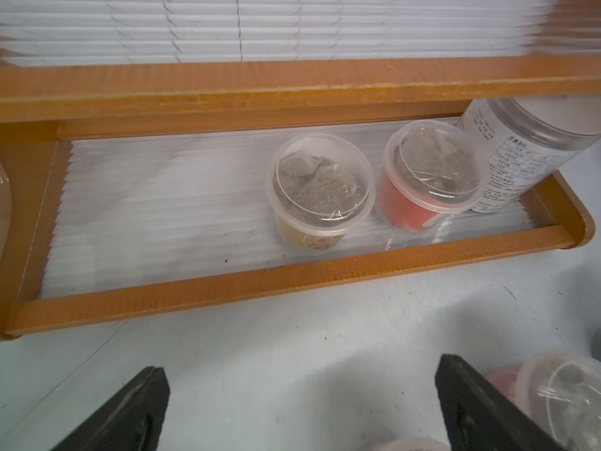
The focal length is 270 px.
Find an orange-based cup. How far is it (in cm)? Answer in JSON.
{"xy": [435, 175], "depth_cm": 19.9}
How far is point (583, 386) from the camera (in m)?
0.16
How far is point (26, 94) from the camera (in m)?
0.10
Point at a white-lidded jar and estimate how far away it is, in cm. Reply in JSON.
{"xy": [319, 172], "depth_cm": 19.6}
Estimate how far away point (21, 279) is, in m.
0.19
